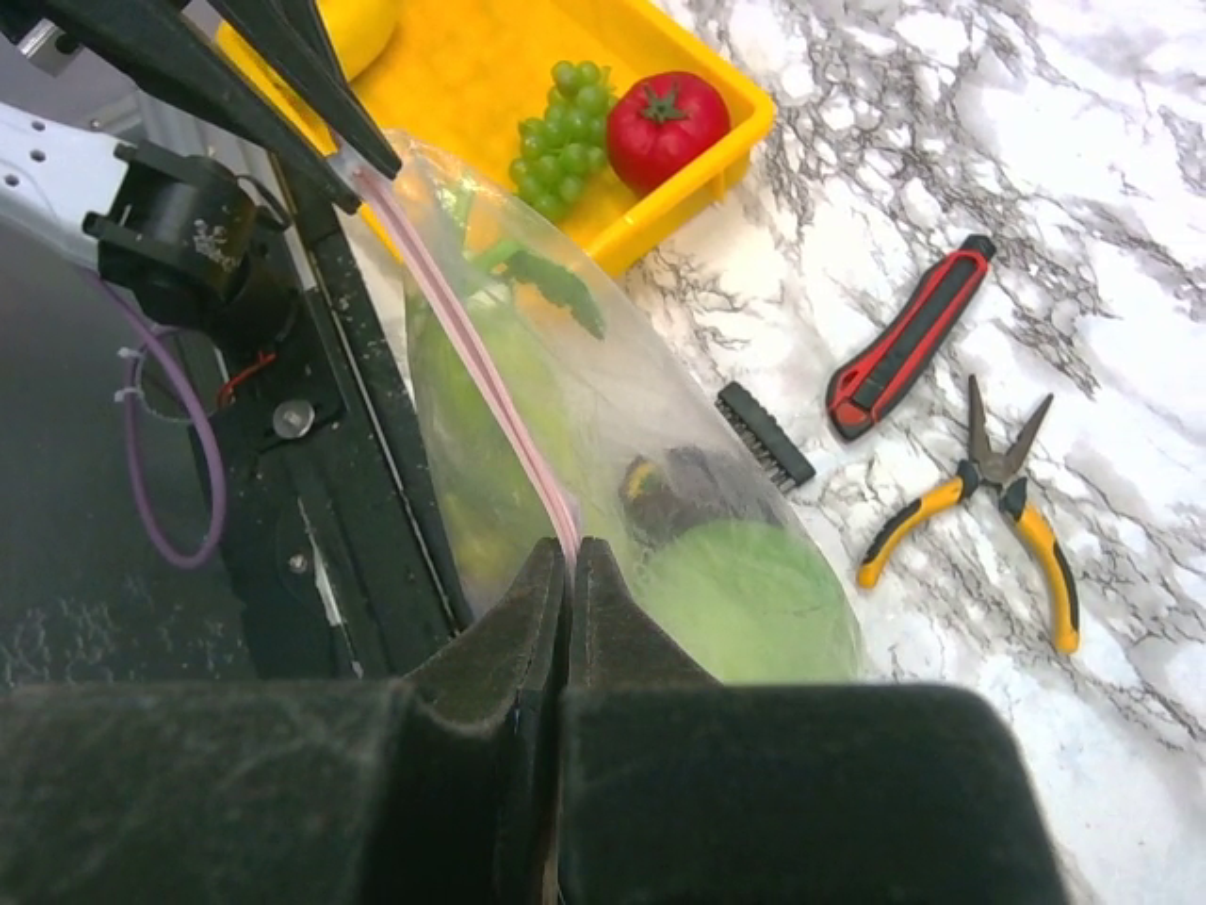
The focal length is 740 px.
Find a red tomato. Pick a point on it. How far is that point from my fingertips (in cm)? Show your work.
Where the fingertips would meet: pixel (577, 554), depth ≈ 14.9 cm
Red tomato: pixel (671, 114), depth ≈ 46.2 cm
Ahead = object depth − fingertip depth = 46.2 − 14.9 = 31.3 cm
Right of the fingertips ≈ 4.6 cm
Down from the fingertips ≈ -23.5 cm
Distance = √(ahead² + right² + down²) = √(31.3² + 4.6² + (-23.5)²) = 39.4 cm
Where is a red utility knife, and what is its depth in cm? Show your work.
Location: (873, 381)
Edge pixels: (894, 318), (933, 354)
Span in the image = √((933 − 894)² + (354 − 318)²) = 53 px
Physical span ≈ 3.2 cm
Depth = focal length × physical span ÷ span in the image = 740 × 3.2 ÷ 53 = 44.7 cm
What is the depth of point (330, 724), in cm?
3.3
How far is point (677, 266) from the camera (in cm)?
50.5
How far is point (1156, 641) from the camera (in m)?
0.39
